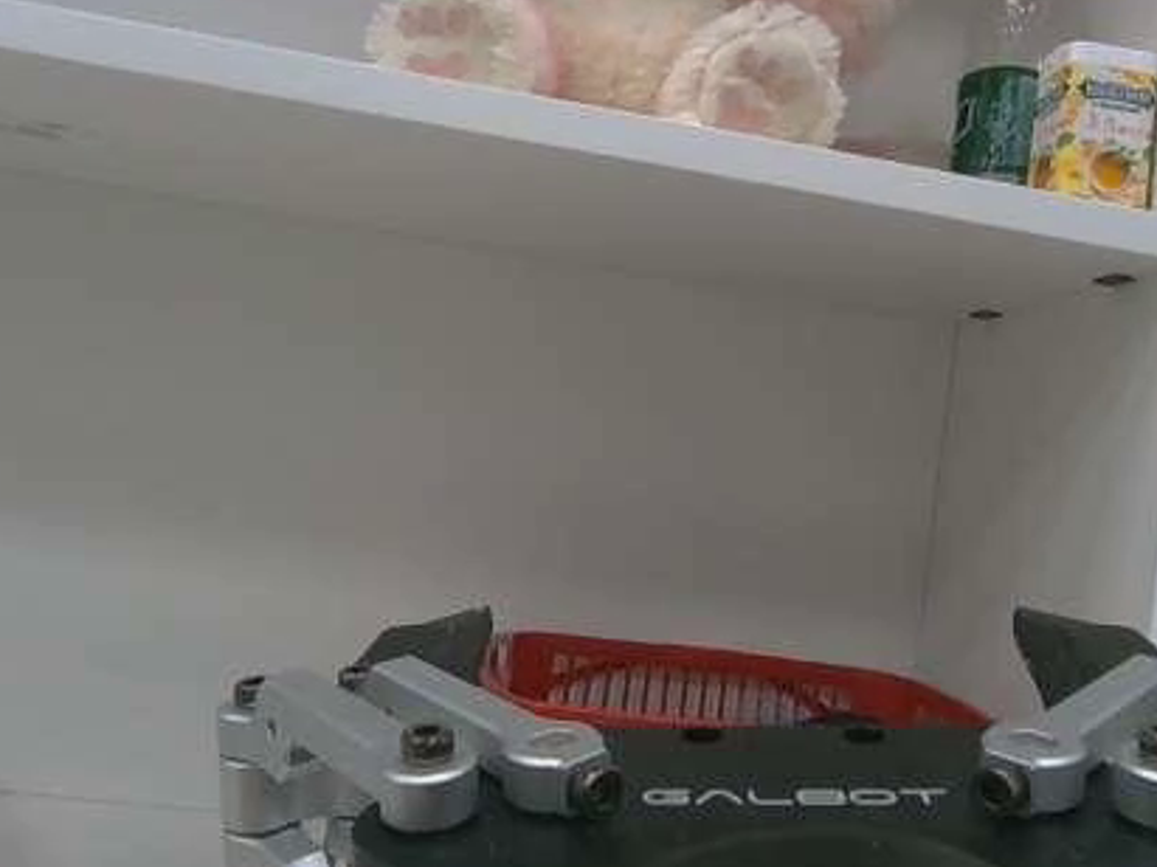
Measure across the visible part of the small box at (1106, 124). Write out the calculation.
Actual span ≈ 4.9 cm
Edges: (1038, 117), (1155, 129)
Apparent span = √((1155 - 1038)² + (129 - 117)²) = 118 px
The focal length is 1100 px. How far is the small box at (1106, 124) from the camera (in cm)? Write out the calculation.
Distance = focal length × actual span / apparent span = 1100 × 4.9 / 118 = 45.7 cm
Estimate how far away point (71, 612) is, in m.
0.568
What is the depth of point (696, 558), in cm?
62.4
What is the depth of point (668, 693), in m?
0.606
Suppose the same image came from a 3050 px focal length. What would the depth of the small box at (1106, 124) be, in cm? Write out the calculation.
Distance = focal length × actual span / apparent span = 3050 × 4.9 / 118 = 126.7 cm
